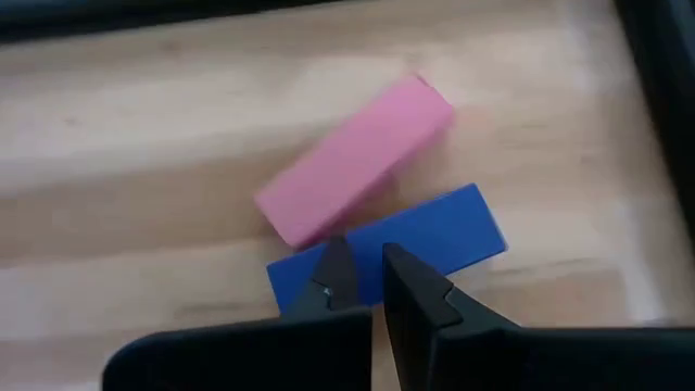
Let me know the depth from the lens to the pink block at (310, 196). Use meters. Roughly 0.121 meters.
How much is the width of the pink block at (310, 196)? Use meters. Roughly 0.024 meters.
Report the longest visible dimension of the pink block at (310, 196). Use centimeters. Roughly 7.5 centimeters.
